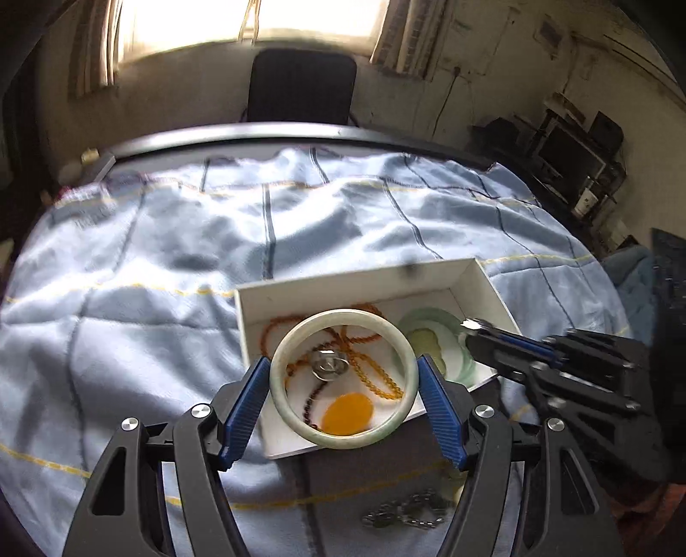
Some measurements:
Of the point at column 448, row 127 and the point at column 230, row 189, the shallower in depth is the point at column 230, row 189.
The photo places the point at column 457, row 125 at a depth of 114.4 cm.
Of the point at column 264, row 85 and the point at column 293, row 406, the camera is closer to the point at column 293, row 406.
